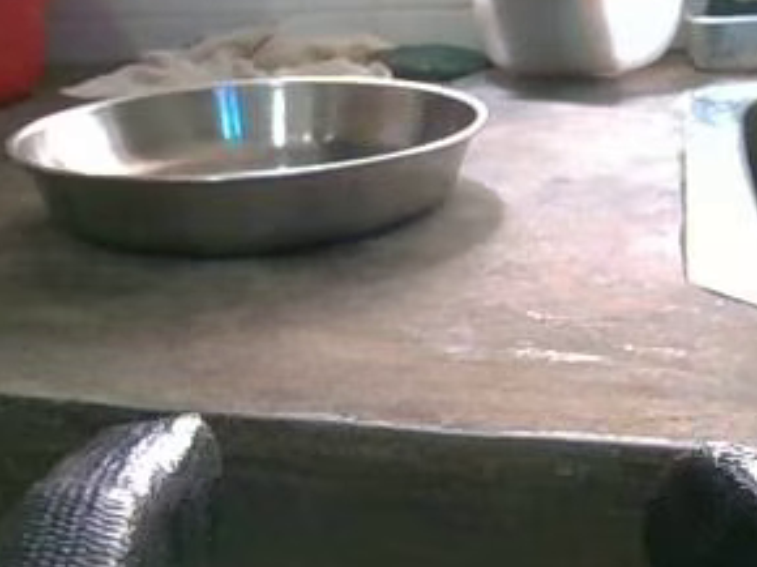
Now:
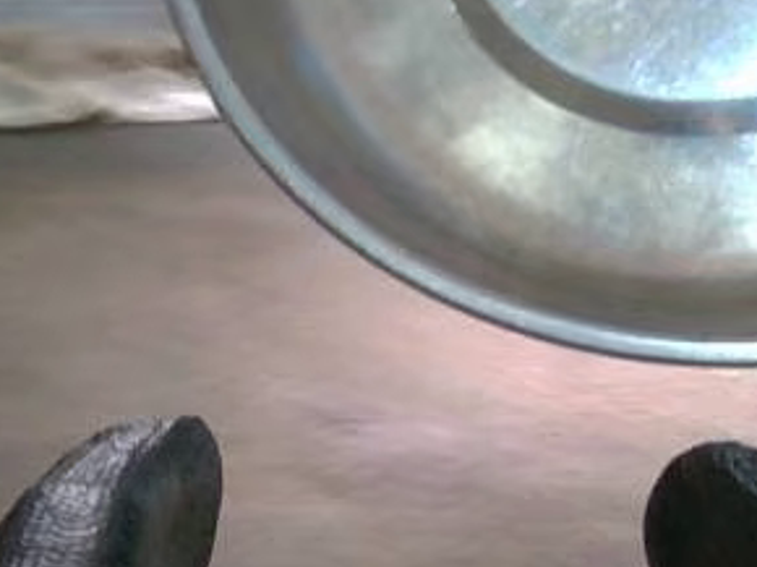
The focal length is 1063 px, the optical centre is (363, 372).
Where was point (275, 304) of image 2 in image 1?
hidden
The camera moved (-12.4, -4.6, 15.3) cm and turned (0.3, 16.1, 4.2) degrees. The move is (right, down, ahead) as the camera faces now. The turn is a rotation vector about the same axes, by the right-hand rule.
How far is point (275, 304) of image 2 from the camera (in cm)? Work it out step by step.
Match in image 1: hidden, so can't triangulate
Estimated depth ≈ 27.5 cm
